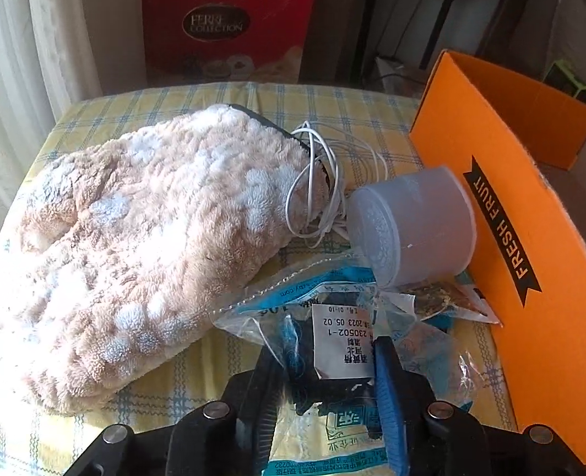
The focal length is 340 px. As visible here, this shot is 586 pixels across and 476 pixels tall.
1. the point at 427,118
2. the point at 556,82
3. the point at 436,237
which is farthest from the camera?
the point at 556,82

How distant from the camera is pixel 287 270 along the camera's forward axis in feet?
0.640

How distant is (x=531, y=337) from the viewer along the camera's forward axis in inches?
5.53

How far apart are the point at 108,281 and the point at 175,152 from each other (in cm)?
8.9

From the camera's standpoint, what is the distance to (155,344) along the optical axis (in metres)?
0.125

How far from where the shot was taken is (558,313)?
0.122 m

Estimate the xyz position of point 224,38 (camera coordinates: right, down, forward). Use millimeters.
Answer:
(-129, -357, 529)

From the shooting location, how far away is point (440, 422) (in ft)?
0.220

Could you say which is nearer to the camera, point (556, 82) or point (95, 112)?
point (95, 112)

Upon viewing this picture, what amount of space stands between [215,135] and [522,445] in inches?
8.00

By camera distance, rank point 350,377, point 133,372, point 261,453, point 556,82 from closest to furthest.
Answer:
point 261,453, point 350,377, point 133,372, point 556,82

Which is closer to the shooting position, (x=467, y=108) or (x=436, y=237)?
(x=436, y=237)

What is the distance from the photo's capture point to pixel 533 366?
13.6 centimetres

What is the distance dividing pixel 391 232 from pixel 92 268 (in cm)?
14.7

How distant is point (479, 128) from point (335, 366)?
0.568ft

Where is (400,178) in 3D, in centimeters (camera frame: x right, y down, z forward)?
(5.5, -3.2, 17.0)

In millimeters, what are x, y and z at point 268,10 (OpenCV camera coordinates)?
(-52, -391, 492)

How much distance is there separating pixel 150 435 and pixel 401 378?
0.236ft

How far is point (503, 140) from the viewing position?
0.528 ft

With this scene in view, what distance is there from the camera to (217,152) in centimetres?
18.2

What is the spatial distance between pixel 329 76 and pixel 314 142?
0.621 meters

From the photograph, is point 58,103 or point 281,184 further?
point 58,103

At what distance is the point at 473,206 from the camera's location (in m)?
0.200
